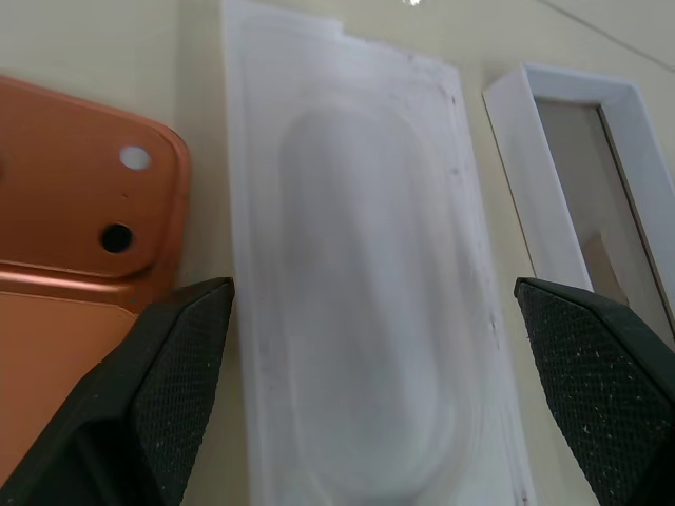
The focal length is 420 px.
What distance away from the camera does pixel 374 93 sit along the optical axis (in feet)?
0.515

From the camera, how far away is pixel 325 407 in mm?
110

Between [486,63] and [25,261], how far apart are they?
0.657 ft

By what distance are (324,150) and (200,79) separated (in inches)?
1.71

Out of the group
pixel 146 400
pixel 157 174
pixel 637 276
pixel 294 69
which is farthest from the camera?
pixel 637 276

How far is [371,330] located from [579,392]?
6.0cm

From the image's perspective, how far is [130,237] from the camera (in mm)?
93

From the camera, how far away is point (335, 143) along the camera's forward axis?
0.142 meters

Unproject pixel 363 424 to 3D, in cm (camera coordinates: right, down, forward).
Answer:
(0.7, 4.7, 11.5)

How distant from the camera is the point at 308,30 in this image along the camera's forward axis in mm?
149

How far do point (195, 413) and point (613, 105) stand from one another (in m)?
0.255

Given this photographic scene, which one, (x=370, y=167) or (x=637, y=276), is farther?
(x=637, y=276)

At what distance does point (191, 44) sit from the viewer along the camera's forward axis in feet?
0.417

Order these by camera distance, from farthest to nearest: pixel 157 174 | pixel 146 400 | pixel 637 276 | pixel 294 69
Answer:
pixel 637 276, pixel 294 69, pixel 157 174, pixel 146 400

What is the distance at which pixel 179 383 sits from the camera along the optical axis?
6.9 centimetres

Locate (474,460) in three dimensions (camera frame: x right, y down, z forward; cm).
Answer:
(4.4, 6.7, 13.4)

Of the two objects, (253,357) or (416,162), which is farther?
(416,162)

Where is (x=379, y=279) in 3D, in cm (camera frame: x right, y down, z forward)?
(1.3, 0.8, 13.2)

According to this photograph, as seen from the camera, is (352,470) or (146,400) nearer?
(146,400)

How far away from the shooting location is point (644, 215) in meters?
0.213

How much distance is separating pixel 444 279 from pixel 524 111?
0.083m

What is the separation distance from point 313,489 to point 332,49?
0.143m

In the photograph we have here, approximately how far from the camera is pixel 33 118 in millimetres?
91
